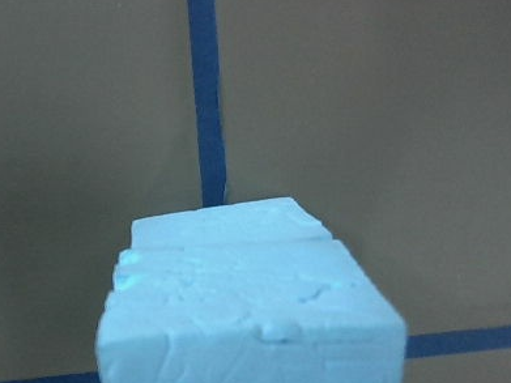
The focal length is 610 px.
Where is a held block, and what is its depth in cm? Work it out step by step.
Position in the image: (254, 360)
Endpoints: (97, 356), (404, 356)
Apparent span = 404 - 97 = 307 px
Physical span ≈ 6.3 cm
Distance from the camera = focal length · physical span / apparent span = 610 · 6.3 / 307 = 12.5 cm
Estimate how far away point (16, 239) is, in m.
0.235
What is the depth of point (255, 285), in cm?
14.2
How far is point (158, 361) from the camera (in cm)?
12.4
